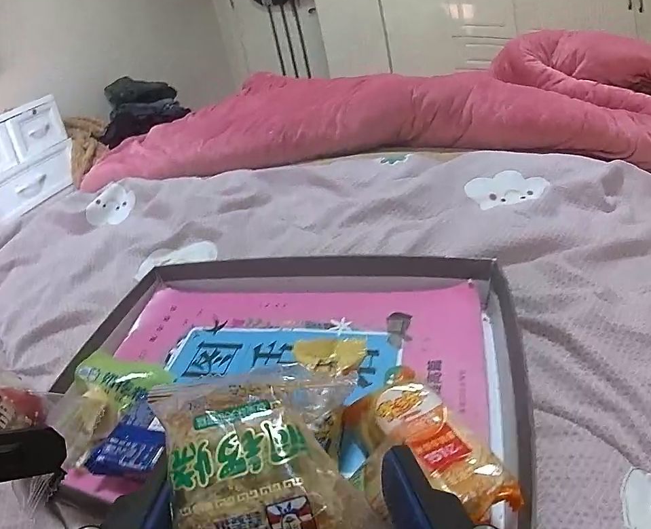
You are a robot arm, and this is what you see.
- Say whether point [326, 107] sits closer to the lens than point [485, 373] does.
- No
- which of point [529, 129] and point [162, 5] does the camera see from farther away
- Point [162, 5]
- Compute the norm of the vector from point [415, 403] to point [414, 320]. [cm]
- About 9.9 centimeters
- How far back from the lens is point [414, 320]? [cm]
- About 29.3 centimeters
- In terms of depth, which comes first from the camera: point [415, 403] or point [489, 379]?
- Point [415, 403]
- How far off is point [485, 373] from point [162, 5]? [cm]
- About 310.7 centimeters
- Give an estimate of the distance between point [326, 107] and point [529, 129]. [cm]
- About 35.6 centimeters
